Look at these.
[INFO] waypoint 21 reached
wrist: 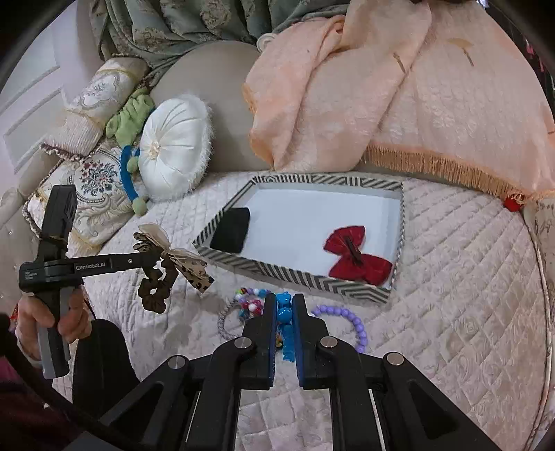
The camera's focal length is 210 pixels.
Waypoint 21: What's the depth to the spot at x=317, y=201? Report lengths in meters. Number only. 0.40
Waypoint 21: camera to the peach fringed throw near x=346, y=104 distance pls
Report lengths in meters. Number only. 0.35
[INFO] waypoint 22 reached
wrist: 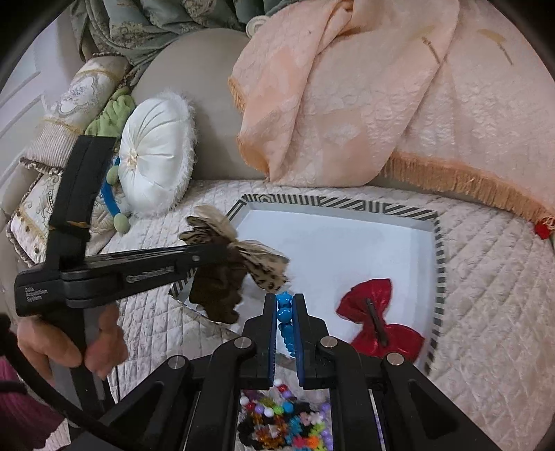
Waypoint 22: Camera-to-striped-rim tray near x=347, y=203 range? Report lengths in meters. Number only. 0.30
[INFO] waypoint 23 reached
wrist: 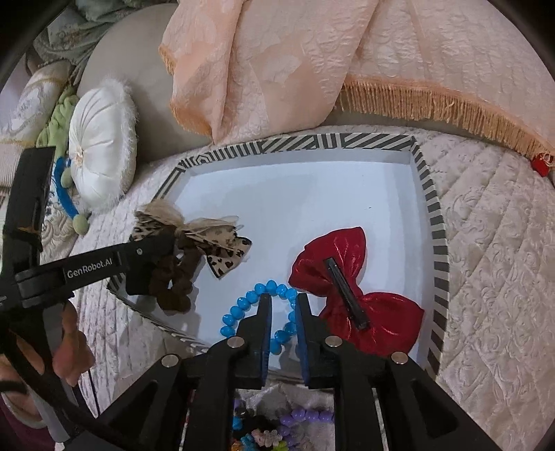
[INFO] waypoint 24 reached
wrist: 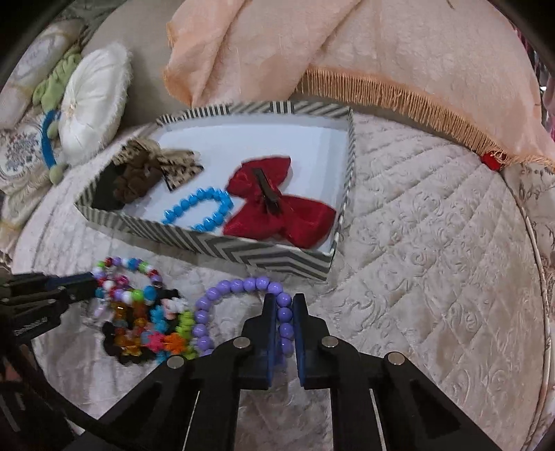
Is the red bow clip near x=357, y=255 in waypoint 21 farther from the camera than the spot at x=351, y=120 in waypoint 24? Yes.
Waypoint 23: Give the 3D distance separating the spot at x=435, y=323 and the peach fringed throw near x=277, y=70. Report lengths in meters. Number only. 0.33
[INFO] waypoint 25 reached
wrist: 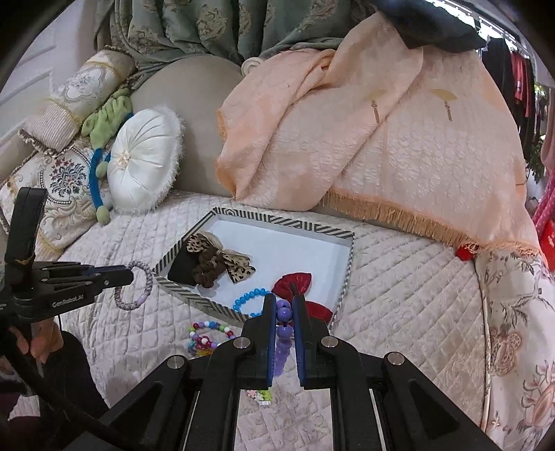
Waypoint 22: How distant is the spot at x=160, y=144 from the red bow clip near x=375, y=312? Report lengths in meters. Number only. 0.57
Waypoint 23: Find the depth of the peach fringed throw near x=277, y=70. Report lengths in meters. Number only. 0.22
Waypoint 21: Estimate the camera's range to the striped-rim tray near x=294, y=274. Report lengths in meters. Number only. 0.26
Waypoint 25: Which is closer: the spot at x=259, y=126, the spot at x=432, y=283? spot at x=432, y=283
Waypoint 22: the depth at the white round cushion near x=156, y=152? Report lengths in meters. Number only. 0.44
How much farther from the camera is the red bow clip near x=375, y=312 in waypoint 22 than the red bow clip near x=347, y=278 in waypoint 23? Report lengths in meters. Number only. 0.05
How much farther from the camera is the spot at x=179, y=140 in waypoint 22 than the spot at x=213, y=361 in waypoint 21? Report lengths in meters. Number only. 0.38
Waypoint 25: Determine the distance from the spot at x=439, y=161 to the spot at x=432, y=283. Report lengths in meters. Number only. 0.25
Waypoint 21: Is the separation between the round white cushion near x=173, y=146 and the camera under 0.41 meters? No.
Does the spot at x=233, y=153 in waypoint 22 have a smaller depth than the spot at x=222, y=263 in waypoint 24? No.
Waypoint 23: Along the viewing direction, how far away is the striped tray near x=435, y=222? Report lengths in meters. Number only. 0.12
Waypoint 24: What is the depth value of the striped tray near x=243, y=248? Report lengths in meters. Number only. 0.13
